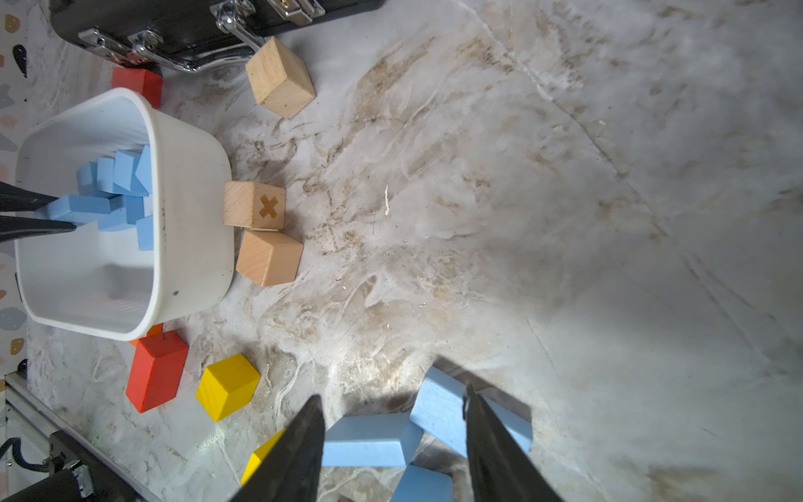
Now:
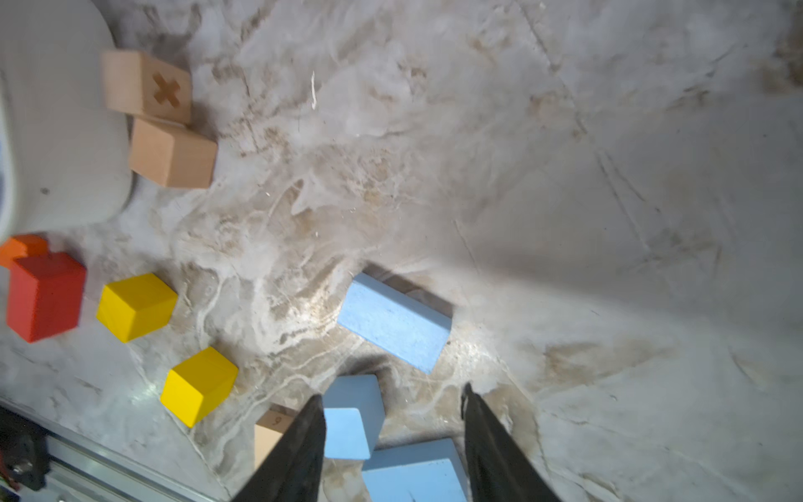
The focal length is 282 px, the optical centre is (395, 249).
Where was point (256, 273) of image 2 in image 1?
[331, 359]
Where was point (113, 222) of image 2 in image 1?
[214, 308]
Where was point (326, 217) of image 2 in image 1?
[397, 311]
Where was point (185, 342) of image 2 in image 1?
[263, 421]
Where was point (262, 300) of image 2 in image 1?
[335, 386]
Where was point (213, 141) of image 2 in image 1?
[300, 242]
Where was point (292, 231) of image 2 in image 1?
[365, 322]
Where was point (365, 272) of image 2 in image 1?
[436, 367]
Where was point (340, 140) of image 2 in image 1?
[410, 242]
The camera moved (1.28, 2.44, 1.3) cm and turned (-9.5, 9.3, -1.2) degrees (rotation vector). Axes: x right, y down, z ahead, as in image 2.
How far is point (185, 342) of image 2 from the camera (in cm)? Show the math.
Match in image 1: (263, 421)
Lens distortion: small, but non-square pixels can throw off triangulation
Estimated depth ≈ 21.9 cm
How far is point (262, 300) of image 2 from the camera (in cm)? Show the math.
Match in image 1: (335, 386)
Lens distortion: small, but non-square pixels can throw off triangulation
Estimated depth ≈ 19.4 cm
